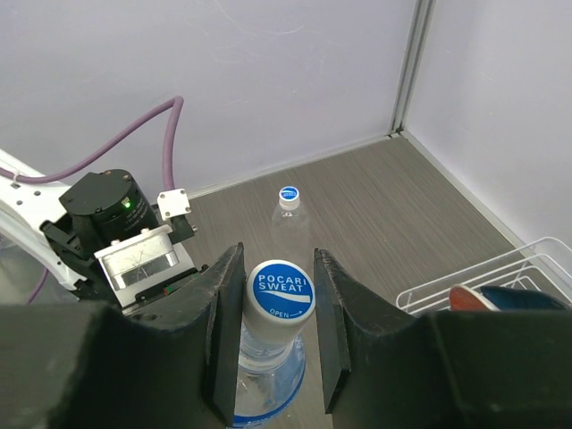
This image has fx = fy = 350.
Is point 433,153 less than 2.1 m out from the lens? True or false?
Answer: true
what depth is point 345,114 at
[m]
Answer: approximately 0.903 m
Please report the distance between the lens and point 107,154. [m]
Answer: approximately 0.745 m
Report the depth value at point 347,314. [m]
Answer: approximately 0.079 m
Between point 533,225 and point 347,314, how far is it, in m?
Answer: approximately 0.758 m
What's the distance from my viewpoint to point 395,271, in m?
Answer: approximately 0.668 m
What's the camera depth reading for point 533,225, in m?
Answer: approximately 0.677 m
Depth to point 159,100, please. [m]
Answer: approximately 0.703 m
